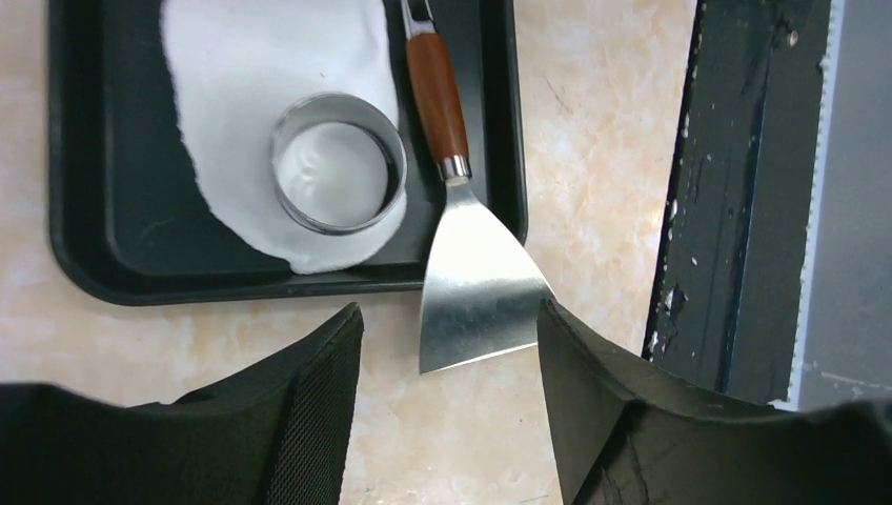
If you had to point to where the white dough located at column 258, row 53 isn't, would you point left or right of centre?

right

If a push sent the brown wooden handle sliding toward the white dough, which direction would it head from the camera's viewpoint, right or left?

left

If the image were rotated a full 360 degrees, which side would the black tray located at column 146, row 251 be on, right or left?

left

